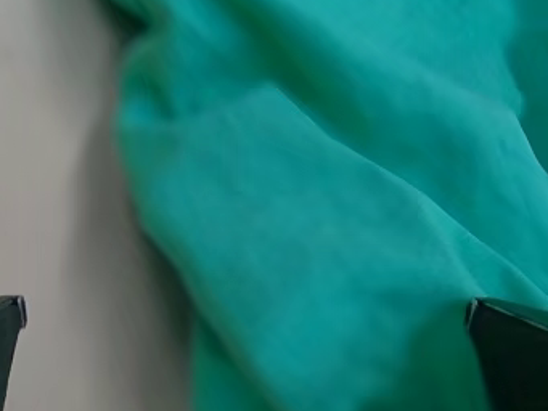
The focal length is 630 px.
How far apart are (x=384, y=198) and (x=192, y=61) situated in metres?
0.056

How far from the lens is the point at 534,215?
0.128m

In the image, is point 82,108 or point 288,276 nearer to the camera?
point 288,276

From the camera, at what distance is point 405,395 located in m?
0.100

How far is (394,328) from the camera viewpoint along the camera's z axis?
10.4cm

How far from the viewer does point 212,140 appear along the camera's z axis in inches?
5.04

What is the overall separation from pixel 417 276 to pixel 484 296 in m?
0.012

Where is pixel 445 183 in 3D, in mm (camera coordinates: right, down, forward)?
(33, -4, 127)

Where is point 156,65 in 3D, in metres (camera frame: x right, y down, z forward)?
(-0.027, -0.032, 0.144)

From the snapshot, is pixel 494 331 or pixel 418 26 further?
pixel 418 26

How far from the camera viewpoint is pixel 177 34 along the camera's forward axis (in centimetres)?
14.0

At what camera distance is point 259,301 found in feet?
0.355

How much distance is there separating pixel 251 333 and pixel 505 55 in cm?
12.0

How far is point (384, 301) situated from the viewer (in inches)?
4.16

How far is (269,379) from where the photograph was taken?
103 millimetres

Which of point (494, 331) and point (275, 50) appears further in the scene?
point (275, 50)

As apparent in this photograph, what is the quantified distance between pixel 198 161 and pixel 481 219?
0.184ft

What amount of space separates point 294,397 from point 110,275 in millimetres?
56

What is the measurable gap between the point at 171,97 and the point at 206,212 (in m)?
0.035

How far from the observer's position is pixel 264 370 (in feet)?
0.341

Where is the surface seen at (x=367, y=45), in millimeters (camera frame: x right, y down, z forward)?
(20, -34, 142)
